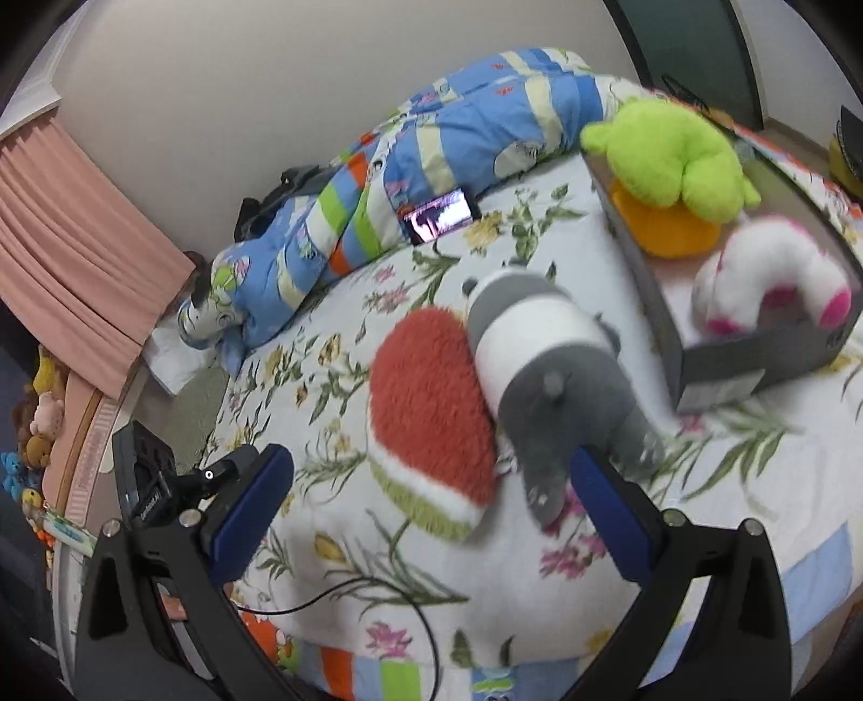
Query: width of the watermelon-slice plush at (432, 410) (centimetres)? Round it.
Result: 11 centimetres
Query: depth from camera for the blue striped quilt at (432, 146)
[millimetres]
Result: 559 millimetres
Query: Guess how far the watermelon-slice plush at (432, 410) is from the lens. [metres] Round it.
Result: 0.27 metres
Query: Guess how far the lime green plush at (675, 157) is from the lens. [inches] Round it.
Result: 6 inches
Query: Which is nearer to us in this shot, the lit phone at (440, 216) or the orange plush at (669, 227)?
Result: the orange plush
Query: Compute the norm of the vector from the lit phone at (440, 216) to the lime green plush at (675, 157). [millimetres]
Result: 521 millimetres
